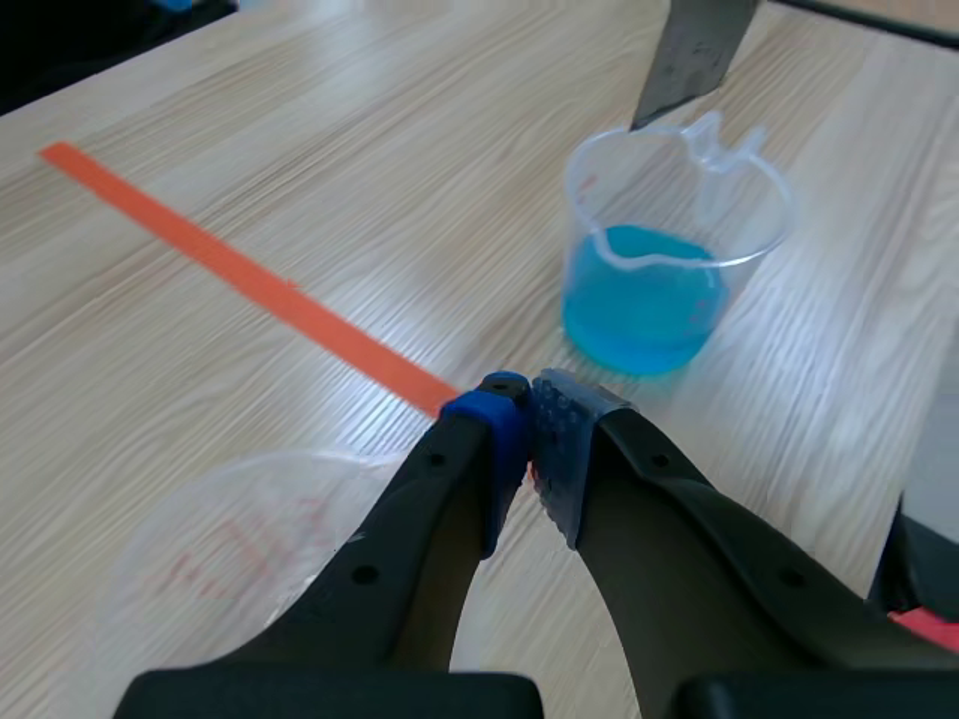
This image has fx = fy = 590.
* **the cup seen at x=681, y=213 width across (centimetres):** 8.1
